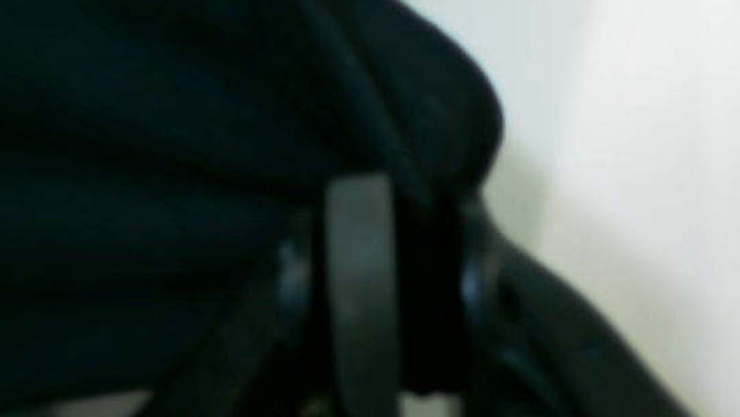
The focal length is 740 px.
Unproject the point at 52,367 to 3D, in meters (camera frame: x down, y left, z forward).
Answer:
(0.035, 0.069, 0.164)

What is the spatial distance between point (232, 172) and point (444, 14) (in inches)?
3.31

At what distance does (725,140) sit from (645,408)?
0.620 ft

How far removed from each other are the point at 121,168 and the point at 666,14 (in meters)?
0.171

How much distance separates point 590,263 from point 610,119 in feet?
0.146

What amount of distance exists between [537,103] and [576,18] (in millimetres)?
31

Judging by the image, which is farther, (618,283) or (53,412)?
(618,283)

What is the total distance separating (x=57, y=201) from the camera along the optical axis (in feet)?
0.545

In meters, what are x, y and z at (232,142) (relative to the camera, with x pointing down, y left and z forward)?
(-0.014, 0.030, 0.169)

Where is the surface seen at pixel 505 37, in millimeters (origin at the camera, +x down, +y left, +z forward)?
(-49, -40, 220)

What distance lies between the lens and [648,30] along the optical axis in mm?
233

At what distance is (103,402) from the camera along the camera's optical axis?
0.544 ft

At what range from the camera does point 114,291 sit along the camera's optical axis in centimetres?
16.8

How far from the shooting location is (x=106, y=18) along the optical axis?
172 millimetres

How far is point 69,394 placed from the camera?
16.4 centimetres

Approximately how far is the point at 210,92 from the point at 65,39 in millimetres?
33

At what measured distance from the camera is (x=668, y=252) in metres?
0.221

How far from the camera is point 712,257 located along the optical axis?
0.737ft

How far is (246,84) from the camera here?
171mm
